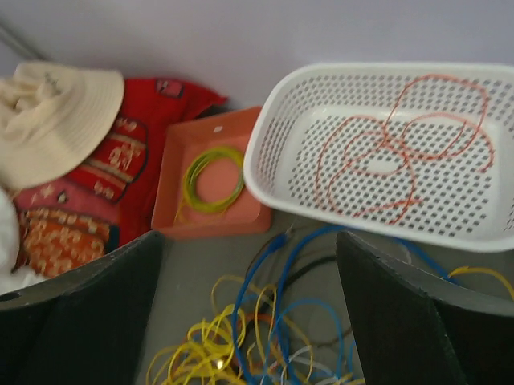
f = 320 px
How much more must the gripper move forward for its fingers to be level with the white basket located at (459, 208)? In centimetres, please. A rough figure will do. Roughly 17 cm ahead of the tips.
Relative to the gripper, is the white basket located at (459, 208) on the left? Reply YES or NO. NO
